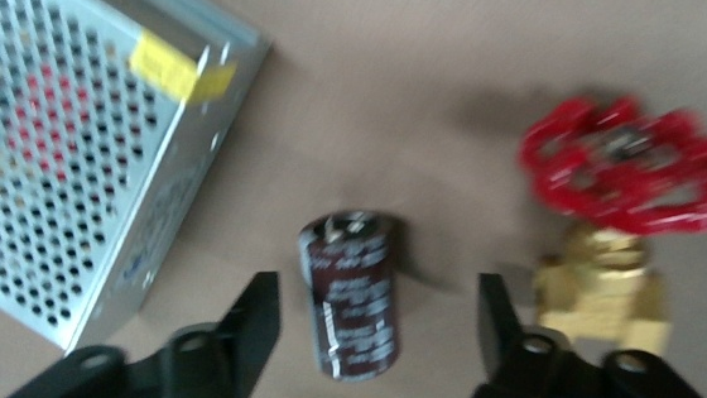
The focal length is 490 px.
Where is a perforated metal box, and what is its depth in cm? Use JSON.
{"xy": [89, 173], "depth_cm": 14.2}
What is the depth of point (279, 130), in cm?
16.9
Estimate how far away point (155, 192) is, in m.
0.146
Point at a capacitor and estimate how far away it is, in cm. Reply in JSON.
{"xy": [350, 312], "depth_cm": 14.9}
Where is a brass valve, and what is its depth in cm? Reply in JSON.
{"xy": [606, 292], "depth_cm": 13.6}
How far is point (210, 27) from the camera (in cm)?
15.1
